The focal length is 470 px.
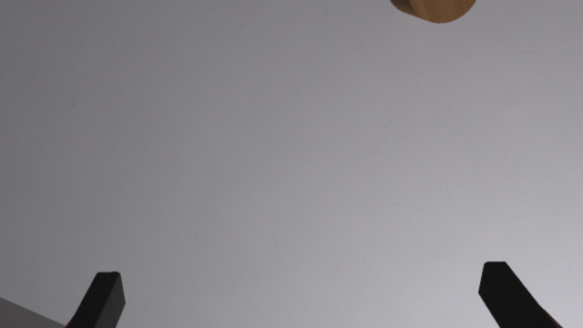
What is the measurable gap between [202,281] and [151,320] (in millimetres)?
72

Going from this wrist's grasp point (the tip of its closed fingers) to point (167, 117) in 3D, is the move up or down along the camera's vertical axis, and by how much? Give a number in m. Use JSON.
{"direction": "up", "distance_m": 0.075}

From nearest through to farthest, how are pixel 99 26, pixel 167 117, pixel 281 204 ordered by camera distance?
pixel 99 26, pixel 167 117, pixel 281 204

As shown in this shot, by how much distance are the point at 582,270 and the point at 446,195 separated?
17.8 centimetres

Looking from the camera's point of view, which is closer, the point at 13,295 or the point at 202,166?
the point at 202,166

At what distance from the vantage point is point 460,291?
1.583 feet

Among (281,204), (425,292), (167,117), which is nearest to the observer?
(167,117)

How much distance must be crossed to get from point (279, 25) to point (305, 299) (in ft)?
0.891

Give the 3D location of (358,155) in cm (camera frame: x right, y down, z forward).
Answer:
(6.0, -0.8, 41.7)

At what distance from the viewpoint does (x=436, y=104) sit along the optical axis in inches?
15.81

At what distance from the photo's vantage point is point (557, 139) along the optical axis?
0.420 m

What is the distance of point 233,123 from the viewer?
1.312 ft

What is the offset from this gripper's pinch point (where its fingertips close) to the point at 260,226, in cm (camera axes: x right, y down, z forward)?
(-3.3, 2.3, 29.8)

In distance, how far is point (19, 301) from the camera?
0.462m

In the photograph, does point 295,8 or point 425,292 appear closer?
point 295,8

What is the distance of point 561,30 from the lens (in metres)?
0.382

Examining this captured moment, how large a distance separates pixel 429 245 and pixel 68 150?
346 mm

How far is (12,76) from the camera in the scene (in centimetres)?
37.6

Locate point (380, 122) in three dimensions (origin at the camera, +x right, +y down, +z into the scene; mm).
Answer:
(77, -36, 406)

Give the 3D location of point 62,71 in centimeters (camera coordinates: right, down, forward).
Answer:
(-18.5, -7.5, 37.6)

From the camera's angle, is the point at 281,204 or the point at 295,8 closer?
the point at 295,8

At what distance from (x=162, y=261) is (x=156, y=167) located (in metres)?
0.100

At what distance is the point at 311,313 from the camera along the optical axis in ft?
1.592

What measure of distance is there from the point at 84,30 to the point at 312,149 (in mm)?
209

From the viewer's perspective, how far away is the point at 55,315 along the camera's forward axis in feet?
1.545

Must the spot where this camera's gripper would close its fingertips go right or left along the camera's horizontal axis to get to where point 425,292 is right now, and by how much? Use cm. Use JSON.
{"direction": "right", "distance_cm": 13.5}

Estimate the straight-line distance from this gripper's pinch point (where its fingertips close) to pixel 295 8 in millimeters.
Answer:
273
